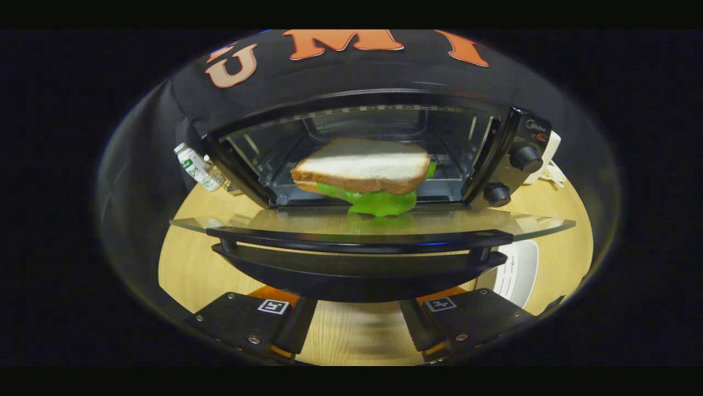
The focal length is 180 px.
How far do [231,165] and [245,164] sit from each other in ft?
0.07

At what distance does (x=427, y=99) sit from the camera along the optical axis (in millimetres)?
108

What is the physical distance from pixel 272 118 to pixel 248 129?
0.03m

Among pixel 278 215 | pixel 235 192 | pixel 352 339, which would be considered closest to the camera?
pixel 352 339

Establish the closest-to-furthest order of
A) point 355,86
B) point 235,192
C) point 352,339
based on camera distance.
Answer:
point 355,86 < point 352,339 < point 235,192

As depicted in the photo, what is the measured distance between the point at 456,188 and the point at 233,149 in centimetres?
28.4

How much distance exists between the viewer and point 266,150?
0.722ft

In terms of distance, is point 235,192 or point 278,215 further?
point 235,192

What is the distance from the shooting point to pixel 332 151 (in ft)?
0.65

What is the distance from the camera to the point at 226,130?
5.32 inches

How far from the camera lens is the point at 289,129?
0.879ft

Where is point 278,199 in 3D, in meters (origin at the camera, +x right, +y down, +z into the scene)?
(-0.120, -0.010, 0.261)

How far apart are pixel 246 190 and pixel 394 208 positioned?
19.8cm

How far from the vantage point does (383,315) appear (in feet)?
0.59

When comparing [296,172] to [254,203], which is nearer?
[296,172]

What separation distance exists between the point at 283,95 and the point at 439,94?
0.429 feet

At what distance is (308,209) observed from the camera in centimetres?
24.7

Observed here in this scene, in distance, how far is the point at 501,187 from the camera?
153 millimetres

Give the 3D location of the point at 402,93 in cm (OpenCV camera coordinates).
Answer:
(3.5, -9.6, 10.7)

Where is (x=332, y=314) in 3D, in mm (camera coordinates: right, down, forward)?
(-31, 163, 193)

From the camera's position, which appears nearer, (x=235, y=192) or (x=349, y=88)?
(x=349, y=88)

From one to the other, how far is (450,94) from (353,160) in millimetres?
120

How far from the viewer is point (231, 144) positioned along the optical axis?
0.523ft
